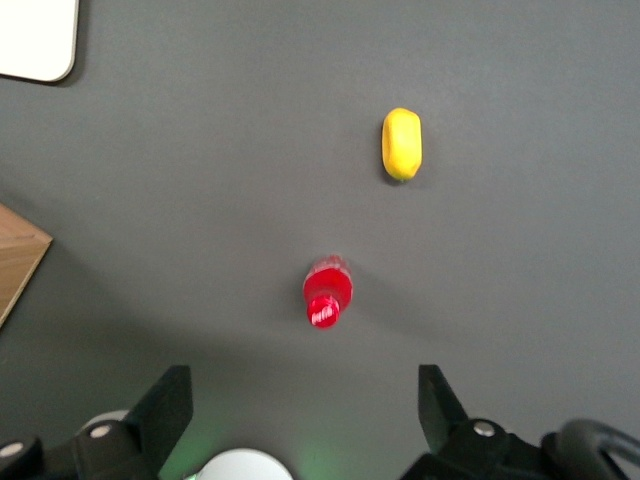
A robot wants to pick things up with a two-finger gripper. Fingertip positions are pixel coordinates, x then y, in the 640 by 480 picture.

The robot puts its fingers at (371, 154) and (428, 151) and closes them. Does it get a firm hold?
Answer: Yes

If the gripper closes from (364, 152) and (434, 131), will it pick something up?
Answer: Yes

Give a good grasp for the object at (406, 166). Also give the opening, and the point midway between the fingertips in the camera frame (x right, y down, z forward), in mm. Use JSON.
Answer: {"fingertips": [[374, 147], [425, 146]], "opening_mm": 62, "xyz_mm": [92, -115, 473]}

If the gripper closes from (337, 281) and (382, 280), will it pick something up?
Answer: No

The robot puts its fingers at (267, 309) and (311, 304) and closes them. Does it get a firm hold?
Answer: No

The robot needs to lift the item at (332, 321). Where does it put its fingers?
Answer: [[289, 299], [356, 296]]

